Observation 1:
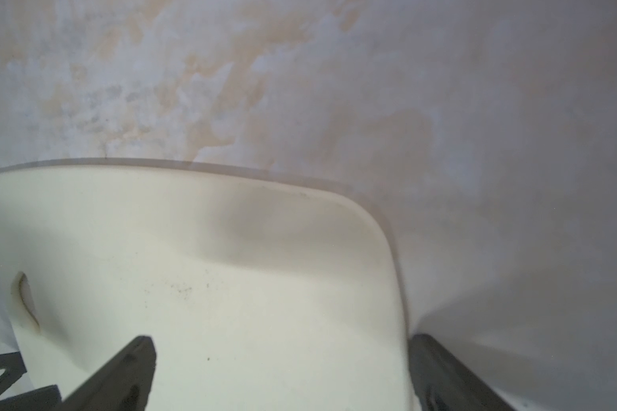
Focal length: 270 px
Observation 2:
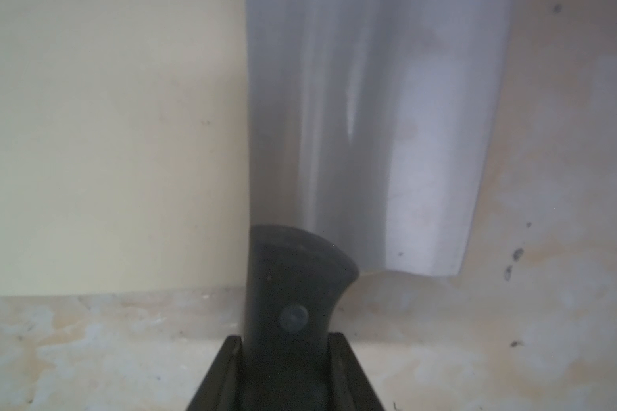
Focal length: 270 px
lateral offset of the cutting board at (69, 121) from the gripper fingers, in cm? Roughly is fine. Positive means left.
6
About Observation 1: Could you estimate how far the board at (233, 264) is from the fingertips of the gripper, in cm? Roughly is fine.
3
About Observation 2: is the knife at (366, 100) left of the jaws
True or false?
false
